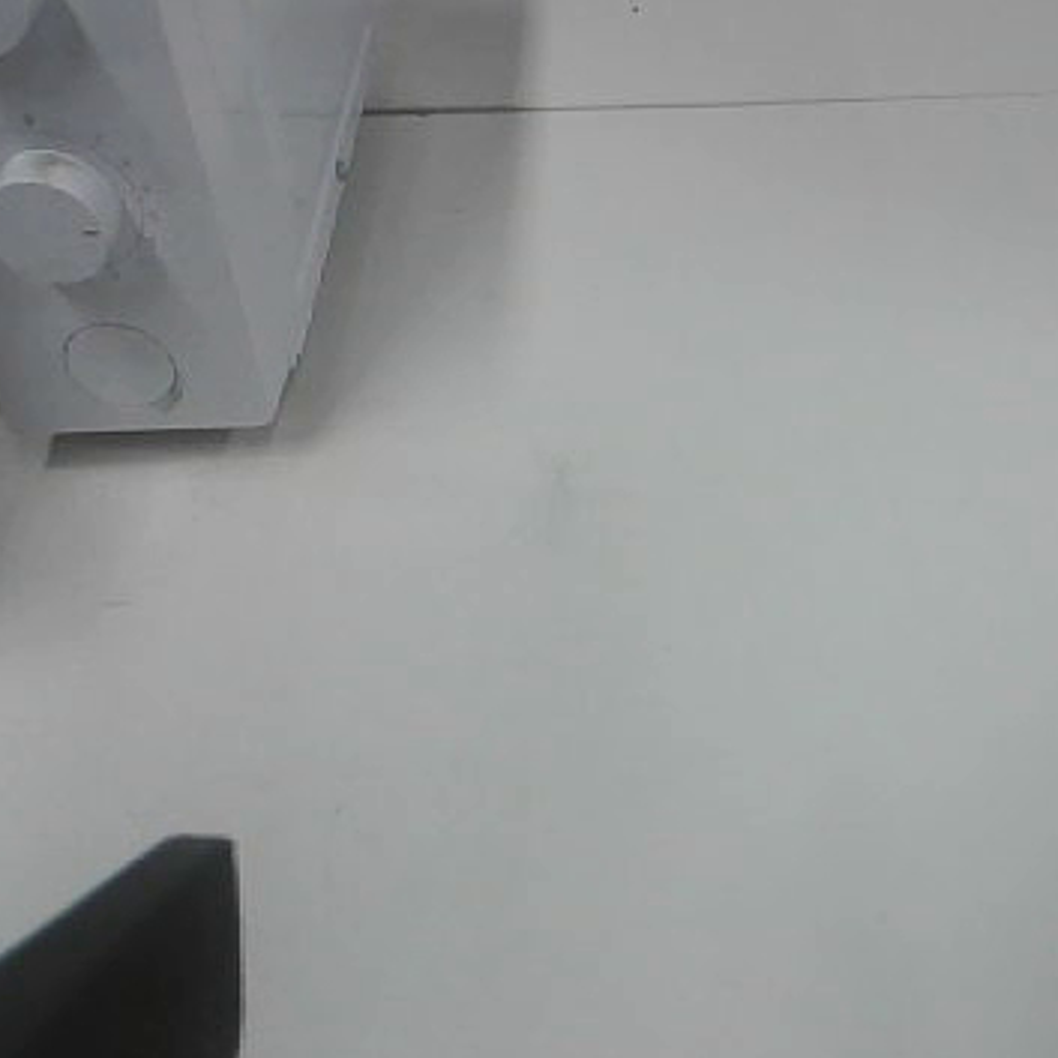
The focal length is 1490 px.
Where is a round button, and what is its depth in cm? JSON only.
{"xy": [52, 211], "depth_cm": 44.3}
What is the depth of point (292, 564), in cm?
49.6
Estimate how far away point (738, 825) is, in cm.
41.9
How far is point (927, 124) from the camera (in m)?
0.678
